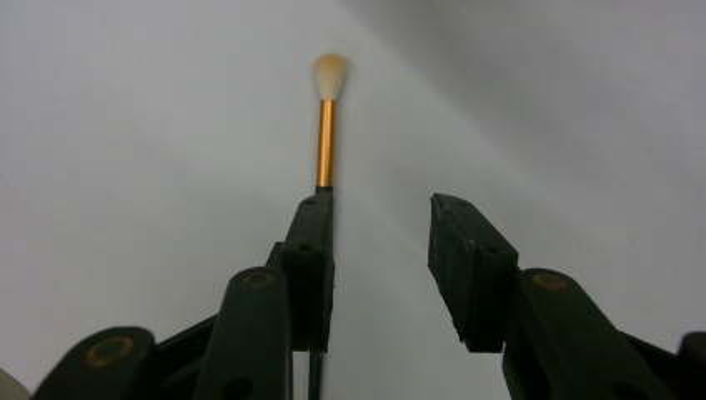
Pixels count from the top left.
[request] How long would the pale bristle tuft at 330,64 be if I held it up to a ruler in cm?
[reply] 1.8
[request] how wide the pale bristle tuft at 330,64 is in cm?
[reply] 1.1
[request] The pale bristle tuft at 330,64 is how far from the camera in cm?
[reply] 14.6
